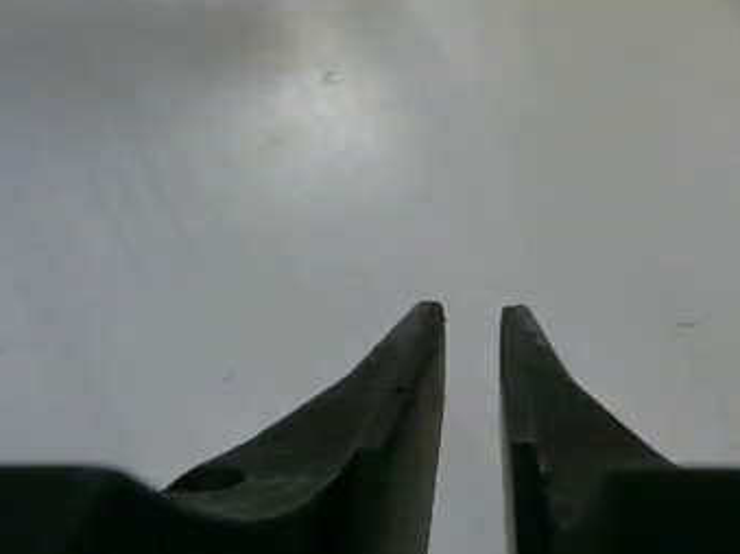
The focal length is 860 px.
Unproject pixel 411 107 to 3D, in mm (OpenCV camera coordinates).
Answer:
(15, -59, 300)

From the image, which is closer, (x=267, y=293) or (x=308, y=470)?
(x=308, y=470)

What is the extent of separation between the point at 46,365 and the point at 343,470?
0.244 m

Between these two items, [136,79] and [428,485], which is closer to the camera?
[428,485]

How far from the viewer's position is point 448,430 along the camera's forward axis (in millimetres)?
298

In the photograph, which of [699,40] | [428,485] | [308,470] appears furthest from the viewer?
[699,40]

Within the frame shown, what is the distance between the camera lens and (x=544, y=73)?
0.298 meters

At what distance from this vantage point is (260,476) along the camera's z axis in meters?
0.080

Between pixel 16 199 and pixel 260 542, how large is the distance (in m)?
0.282

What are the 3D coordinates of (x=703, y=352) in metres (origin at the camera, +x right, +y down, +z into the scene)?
(0.119, 0.027, 0.296)

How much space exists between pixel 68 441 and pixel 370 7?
0.177 m

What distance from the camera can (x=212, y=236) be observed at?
30.1cm

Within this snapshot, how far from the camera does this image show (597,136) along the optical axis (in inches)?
11.72

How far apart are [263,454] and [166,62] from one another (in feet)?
0.790

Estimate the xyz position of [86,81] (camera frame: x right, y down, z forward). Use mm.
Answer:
(-95, -66, 302)

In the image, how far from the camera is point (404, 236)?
299 mm

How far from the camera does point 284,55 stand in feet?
0.986

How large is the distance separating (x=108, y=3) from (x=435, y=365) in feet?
0.733

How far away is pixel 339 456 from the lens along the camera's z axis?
3.36 inches

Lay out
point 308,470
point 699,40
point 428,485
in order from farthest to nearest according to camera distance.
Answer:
point 699,40
point 428,485
point 308,470

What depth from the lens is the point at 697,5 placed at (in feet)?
0.975

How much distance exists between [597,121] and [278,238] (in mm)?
120

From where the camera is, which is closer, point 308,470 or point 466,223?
point 308,470
